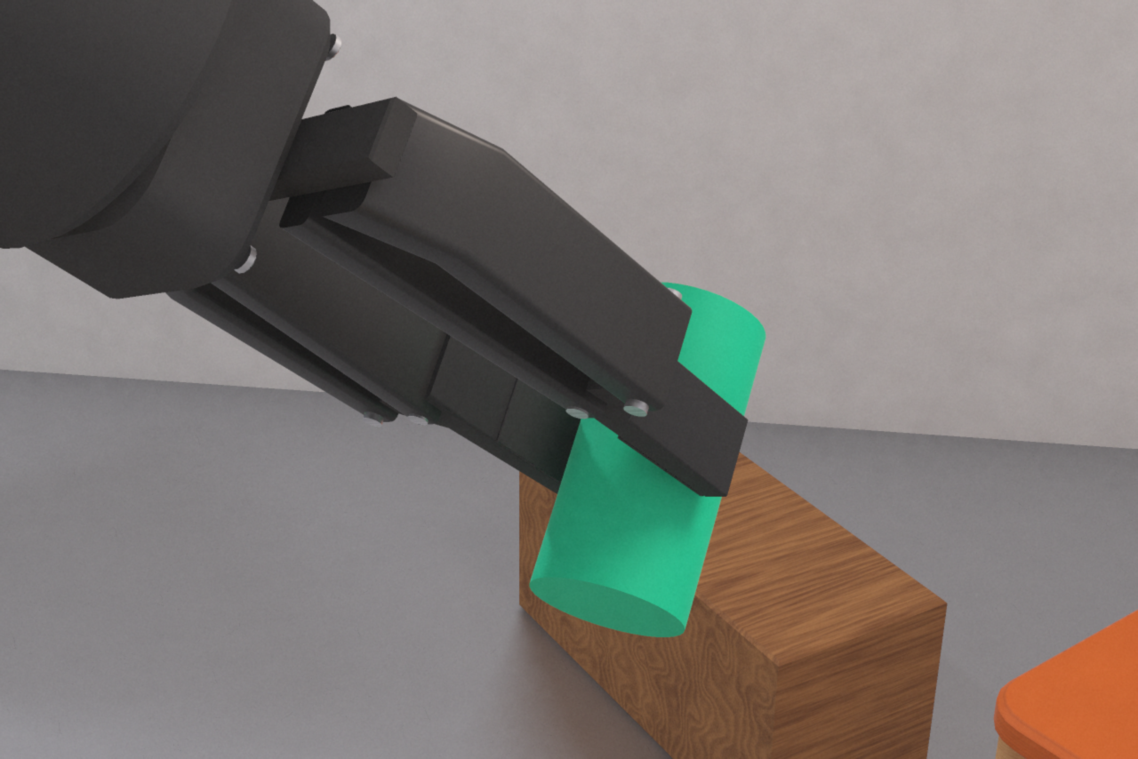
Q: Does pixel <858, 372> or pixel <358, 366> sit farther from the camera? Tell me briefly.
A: Pixel <858, 372> sits farther back.
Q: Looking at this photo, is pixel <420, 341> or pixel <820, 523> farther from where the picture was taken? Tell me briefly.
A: The farther one is pixel <820, 523>.
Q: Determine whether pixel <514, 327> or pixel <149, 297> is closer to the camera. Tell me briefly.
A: Pixel <514, 327>.
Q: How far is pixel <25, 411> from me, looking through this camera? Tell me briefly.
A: Looks like 263 cm.
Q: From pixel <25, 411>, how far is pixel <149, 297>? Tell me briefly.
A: Roughly 25 cm.
